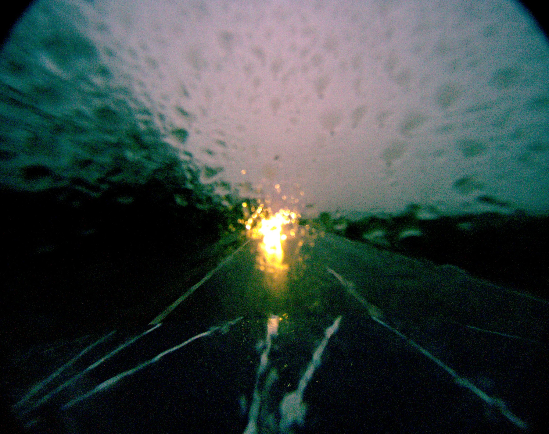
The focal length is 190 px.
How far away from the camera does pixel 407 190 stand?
2108mm

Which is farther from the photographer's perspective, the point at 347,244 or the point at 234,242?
the point at 234,242

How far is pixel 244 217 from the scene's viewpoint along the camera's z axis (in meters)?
43.6

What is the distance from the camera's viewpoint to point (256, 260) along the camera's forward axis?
777 centimetres

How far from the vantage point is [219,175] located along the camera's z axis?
32948 mm

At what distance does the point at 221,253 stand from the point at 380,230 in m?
24.7

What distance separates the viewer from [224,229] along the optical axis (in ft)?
98.5

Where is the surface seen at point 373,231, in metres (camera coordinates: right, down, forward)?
(13.03, 1.66, 25.68)

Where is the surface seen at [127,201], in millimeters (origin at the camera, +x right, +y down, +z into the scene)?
(-8377, -981, 10926)

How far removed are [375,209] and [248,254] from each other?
713 centimetres

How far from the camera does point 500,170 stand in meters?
1.60

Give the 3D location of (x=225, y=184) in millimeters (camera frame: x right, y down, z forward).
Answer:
(-8792, -6037, 33848)

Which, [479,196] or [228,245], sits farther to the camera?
[228,245]

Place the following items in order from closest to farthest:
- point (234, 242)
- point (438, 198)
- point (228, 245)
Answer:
1. point (438, 198)
2. point (228, 245)
3. point (234, 242)

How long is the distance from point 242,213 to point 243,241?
28.9 m

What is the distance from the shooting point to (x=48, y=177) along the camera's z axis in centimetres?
962

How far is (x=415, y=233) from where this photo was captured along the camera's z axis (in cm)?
2258

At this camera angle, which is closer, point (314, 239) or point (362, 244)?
point (362, 244)

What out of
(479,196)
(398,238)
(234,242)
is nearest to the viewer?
(479,196)

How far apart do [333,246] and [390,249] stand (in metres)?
2.87

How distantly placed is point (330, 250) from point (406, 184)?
7.55 metres

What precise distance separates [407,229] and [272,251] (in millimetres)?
26491

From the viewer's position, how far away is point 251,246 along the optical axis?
11.3m
